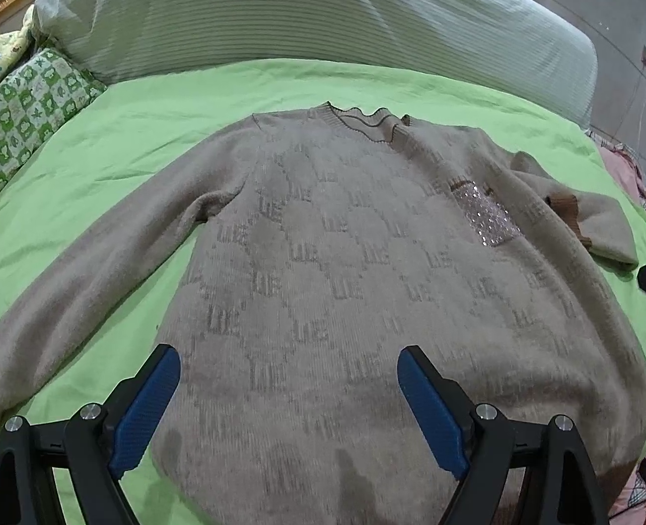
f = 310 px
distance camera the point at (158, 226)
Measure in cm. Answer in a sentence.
Seen from the camera, the point at (158, 226) lies at a depth of 25.4 cm.

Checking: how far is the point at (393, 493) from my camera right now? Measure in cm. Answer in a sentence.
The point at (393, 493) appears at a camera distance of 13.0 cm.

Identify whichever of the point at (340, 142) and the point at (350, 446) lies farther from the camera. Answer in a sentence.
Checking the point at (340, 142) against the point at (350, 446), the farther from the camera turns out to be the point at (340, 142).

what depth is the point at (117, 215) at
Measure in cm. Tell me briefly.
The point at (117, 215) sits 26.2 cm from the camera.

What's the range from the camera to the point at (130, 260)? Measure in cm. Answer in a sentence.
The distance from the camera to the point at (130, 260) is 22.6 cm.

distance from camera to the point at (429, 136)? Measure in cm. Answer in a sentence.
The estimated depth of the point at (429, 136) from the camera is 37.2 cm.

